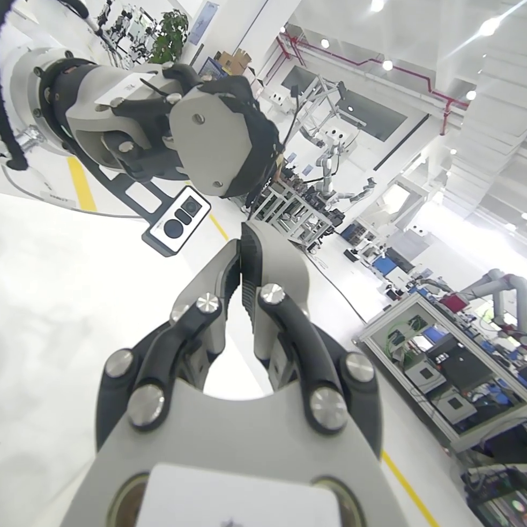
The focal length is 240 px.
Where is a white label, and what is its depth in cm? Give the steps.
Position in the image: (186, 502)
Edge pixels: (143, 500), (336, 500)
Size in pixels = 336 - 143 = 193 px
Real size ≈ 3.5 cm
Depth = focal length · real size / size in pixels = 240 · 3.5 / 193 = 4.4 cm
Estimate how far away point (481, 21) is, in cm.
343.1
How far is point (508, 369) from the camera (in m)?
2.249
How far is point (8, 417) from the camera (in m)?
0.231
